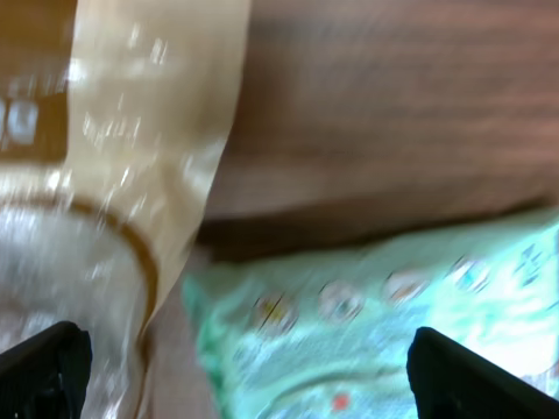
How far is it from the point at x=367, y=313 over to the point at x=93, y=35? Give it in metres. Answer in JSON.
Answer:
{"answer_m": 0.112}
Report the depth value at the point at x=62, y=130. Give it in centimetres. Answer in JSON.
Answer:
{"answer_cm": 9.7}
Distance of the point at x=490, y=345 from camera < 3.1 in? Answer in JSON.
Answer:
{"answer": false}
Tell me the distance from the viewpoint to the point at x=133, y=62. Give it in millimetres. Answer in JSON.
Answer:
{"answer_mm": 96}
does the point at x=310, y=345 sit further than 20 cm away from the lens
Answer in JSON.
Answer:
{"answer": false}
